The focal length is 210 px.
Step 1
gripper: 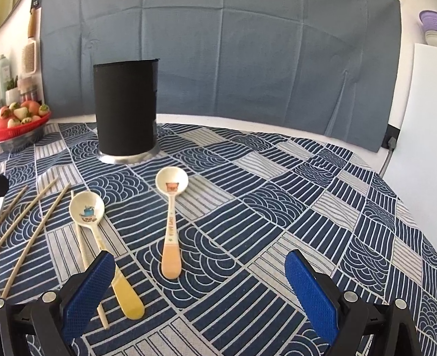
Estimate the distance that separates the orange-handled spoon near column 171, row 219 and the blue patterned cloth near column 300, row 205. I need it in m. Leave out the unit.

0.177

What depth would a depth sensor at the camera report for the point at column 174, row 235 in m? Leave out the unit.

0.189

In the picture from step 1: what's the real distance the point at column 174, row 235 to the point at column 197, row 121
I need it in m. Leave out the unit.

0.394

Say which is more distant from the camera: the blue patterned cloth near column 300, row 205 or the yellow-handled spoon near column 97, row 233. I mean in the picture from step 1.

blue patterned cloth

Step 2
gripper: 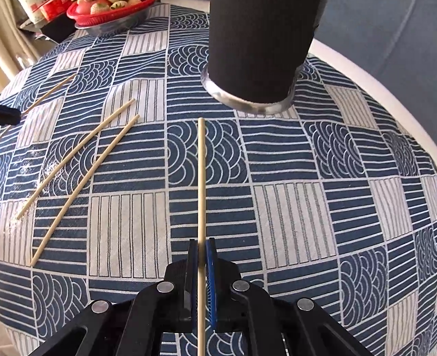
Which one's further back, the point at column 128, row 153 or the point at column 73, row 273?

point at column 128, row 153

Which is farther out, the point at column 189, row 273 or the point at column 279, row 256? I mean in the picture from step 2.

point at column 279, row 256

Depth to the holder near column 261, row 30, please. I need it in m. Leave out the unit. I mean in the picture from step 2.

0.138

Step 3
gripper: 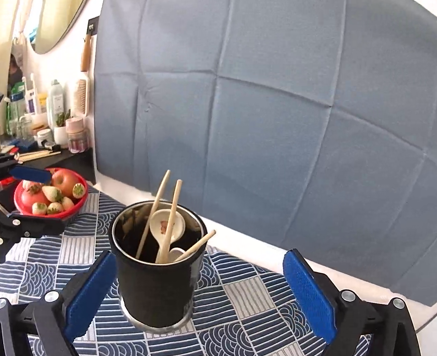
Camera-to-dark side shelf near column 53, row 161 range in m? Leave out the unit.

0.466

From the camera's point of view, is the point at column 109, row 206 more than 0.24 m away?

Yep.

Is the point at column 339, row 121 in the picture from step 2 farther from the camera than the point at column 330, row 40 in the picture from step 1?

Nope.

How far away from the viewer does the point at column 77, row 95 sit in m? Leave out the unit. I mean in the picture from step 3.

0.487

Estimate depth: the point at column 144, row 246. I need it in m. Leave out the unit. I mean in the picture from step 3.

0.252

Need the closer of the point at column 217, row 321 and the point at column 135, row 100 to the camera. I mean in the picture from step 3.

point at column 217, row 321

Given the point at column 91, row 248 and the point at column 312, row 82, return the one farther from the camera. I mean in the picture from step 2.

point at column 312, row 82

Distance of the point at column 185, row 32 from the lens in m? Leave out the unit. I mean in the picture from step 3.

0.342

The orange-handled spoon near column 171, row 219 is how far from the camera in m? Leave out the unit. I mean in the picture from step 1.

0.205

